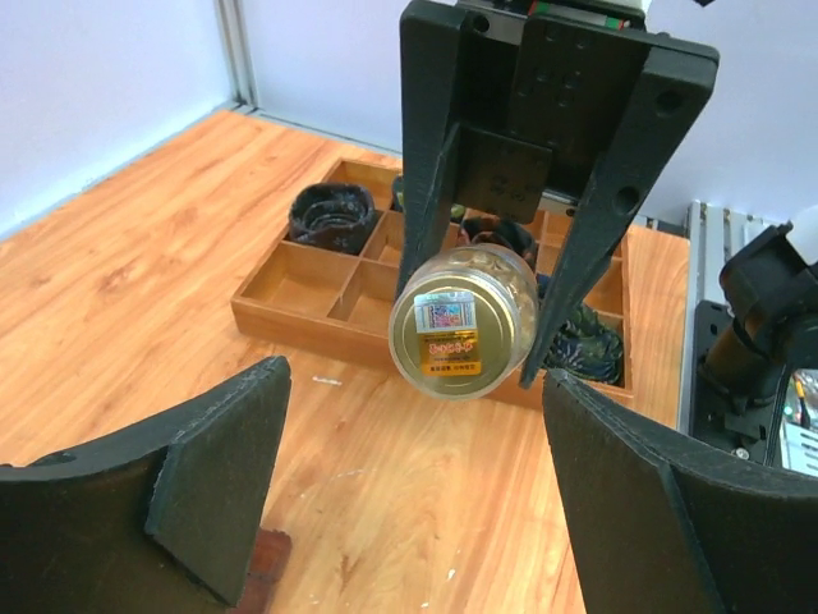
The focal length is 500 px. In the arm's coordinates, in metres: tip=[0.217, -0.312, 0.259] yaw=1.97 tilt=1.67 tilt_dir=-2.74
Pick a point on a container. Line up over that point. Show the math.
Container: pixel (464, 314)
Spot straight below the gripper: (414, 381)
Gap right in the picture ≈ 0.014 m
Gap up in the picture ≈ 0.009 m
Picture right, in the arm's axes = (cos(yaw), sin(yaw)) = (cos(1.97), sin(1.97)) = (-0.389, 0.921)
Picture up, in the arm's axes = (-sin(yaw), cos(yaw)) = (-0.921, -0.389)
Move = gap right * picture right + gap up * picture up = 0.014 * (-0.389, 0.921) + 0.009 * (-0.921, -0.389) = (-0.014, 0.009) m
New position = tip + move = (0.217, -0.312) + (-0.014, 0.009) = (0.203, -0.303) m
Length of the move = sqrt((-0.014)^2 + 0.009^2) = 0.017 m
Lined up already (within 0.02 m)? 0.017 < 0.02, so yes
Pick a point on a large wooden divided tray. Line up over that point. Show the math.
Large wooden divided tray: pixel (334, 319)
Spot straight below the gripper: (414, 381)
Gap right in the picture ≈ -0.068 m
Gap up in the picture ≈ 0.204 m
Picture right, in the arm's axes = (cos(yaw), sin(yaw)) = (cos(1.97), sin(1.97)) = (-0.389, 0.921)
Picture up, in the arm's axes = (-sin(yaw), cos(yaw)) = (-0.921, -0.389)
Move = gap right * picture right + gap up * picture up = -0.068 * (-0.389, 0.921) + 0.204 * (-0.921, -0.389) = (-0.161, -0.142) m
New position = tip + move = (0.217, -0.312) + (-0.161, -0.142) = (0.056, -0.454) m
Length of the move = sqrt((-0.161)^2 + (-0.142)^2) = 0.215 m
Lined up already (within 0.02 m)? 0.215 >= 0.02, so no
